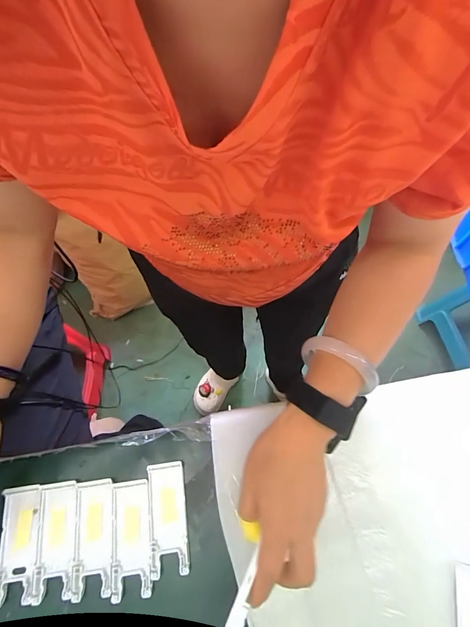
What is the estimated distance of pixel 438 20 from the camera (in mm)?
137

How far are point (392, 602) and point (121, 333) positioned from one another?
1089 millimetres

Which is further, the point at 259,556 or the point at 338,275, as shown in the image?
the point at 338,275

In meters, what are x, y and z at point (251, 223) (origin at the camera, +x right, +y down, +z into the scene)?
(0.013, -0.070, 0.261)

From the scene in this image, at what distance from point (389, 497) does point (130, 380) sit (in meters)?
0.943

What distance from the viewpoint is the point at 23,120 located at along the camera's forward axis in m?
0.190

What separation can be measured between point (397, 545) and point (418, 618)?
60 mm

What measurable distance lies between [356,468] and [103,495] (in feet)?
0.934

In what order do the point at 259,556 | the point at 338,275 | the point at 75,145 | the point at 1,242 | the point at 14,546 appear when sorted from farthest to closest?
the point at 338,275
the point at 14,546
the point at 1,242
the point at 259,556
the point at 75,145

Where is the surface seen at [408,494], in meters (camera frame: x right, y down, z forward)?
(0.192, 0.201, 0.369)

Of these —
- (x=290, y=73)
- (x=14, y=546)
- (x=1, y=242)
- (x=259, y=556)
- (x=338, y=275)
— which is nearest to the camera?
(x=290, y=73)

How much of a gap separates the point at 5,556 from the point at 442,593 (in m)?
0.445

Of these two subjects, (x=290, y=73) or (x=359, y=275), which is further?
(x=359, y=275)

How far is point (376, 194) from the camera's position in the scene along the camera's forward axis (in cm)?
20.6

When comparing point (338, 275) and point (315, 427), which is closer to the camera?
point (315, 427)

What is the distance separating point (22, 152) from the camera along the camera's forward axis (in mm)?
199

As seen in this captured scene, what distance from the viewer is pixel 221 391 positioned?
108.6cm

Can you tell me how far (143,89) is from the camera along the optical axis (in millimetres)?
176

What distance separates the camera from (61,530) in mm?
358

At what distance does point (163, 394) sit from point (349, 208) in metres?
1.046

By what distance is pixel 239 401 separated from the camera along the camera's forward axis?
1.128 meters

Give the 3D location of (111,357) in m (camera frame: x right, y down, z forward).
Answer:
(-0.435, 0.153, 1.168)

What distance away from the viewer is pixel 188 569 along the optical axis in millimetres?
340
